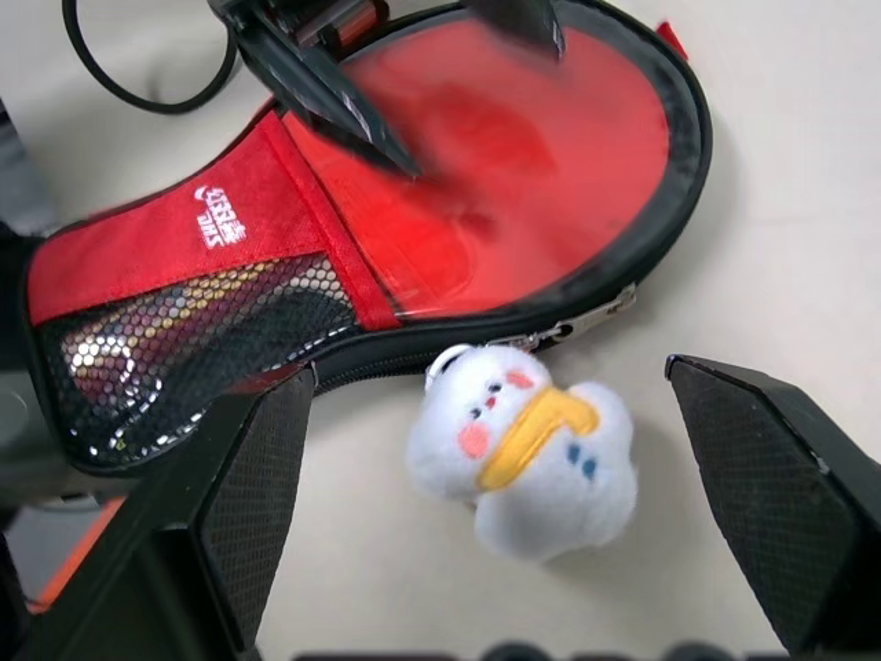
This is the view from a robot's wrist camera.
1. is the small white plush charm thinner than 3 centimetres across
(Y/N)
N.
2. Camera-to-small white plush charm range? No need to be exact. Don't use digits.
Fourteen centimetres.
